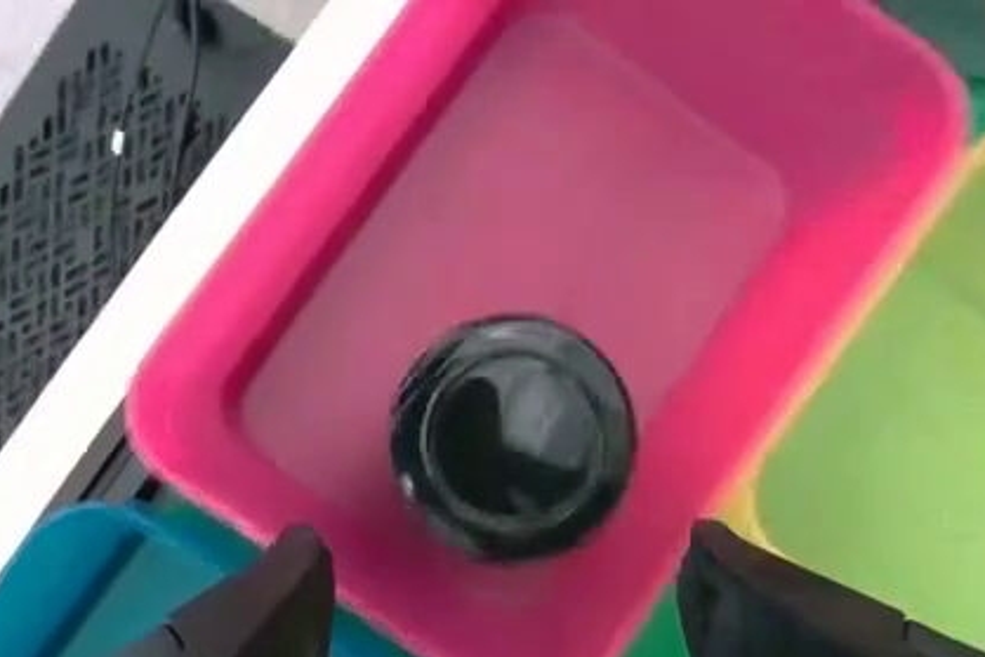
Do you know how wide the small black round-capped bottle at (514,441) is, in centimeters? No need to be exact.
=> Something like 4 centimeters.
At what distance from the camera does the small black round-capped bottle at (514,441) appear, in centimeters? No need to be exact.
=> Somewhere near 13 centimeters.
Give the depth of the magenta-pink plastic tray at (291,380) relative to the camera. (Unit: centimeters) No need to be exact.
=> Approximately 24 centimeters.
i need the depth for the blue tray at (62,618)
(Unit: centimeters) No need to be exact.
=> Estimated at 22 centimeters.
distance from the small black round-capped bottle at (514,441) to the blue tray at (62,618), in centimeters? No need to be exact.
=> That's roughly 16 centimeters.
